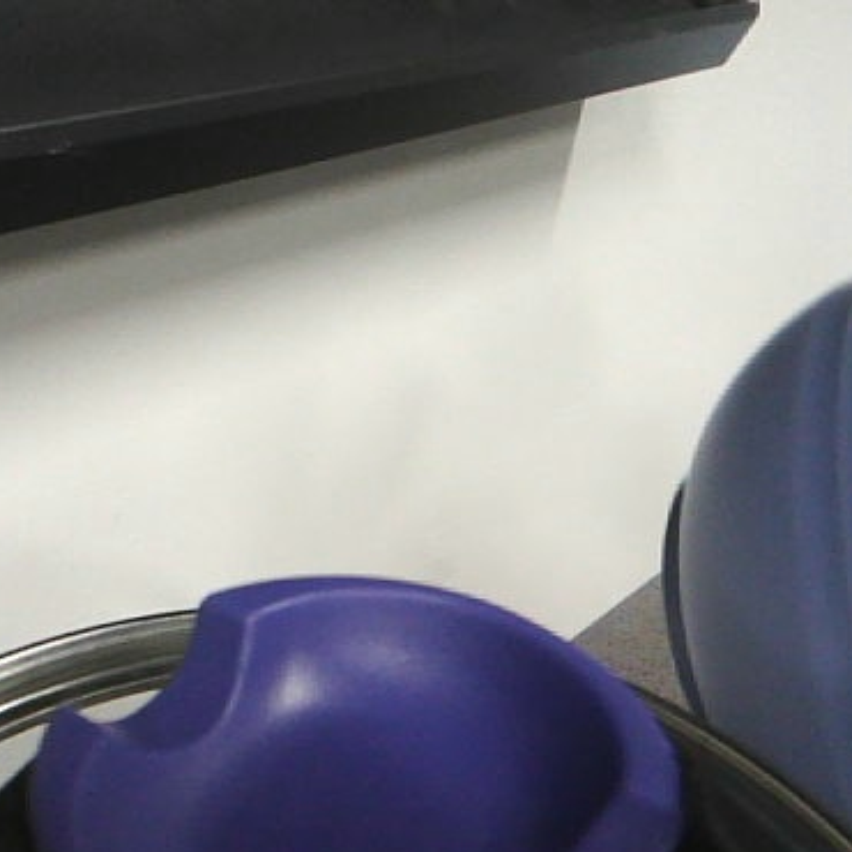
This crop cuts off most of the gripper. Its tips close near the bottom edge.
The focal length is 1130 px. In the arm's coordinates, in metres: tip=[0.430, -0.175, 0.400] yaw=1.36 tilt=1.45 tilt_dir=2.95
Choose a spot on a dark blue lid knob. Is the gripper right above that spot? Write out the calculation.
Dark blue lid knob: pixel (358, 816)
Spot straight below the gripper: (366, 829)
Offset right in the image: about 0.000 m
Offset up in the image: about -0.007 m
Image right, in the arm's axes = (cos(yaw), sin(yaw)) = (cos(1.36), sin(1.36)) = (0.209, 0.978)
Image up, in the arm's axes = (-sin(yaw), cos(yaw)) = (-0.978, 0.209)
Move = offset right * image right + offset up * image up = 0.000 * (0.209, 0.978) + (-0.007) * (-0.978, 0.209) = (0.007, -0.001) m
New position = tip + move = (0.430, -0.175) + (0.007, -0.001) = (0.437, -0.176) m
Length of the move = sqrt(0.007^2 + (-0.001)^2) = 0.007 m
Lined up (within 0.02 m)? 0.007 < 0.02, so yes
